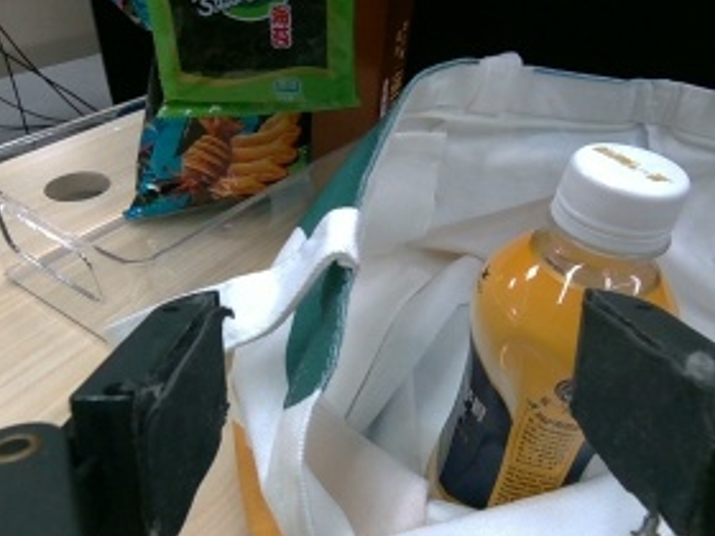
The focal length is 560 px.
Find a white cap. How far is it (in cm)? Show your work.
Pixel: (621, 190)
Opposite edges: (562, 179), (676, 219)
Size in the image = √((676 - 562)² + (219 - 179)²) = 121 px
Physical size ≈ 2.8 cm
Depth = focal length × physical size / size in the image = 560 × 2.8 / 121 = 13.0 cm
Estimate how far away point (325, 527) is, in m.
0.16
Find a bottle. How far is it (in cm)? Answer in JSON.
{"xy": [514, 453], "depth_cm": 18.1}
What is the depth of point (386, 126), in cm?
21.1
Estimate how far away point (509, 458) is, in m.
0.18
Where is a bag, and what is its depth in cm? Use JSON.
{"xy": [391, 322], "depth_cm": 31.8}
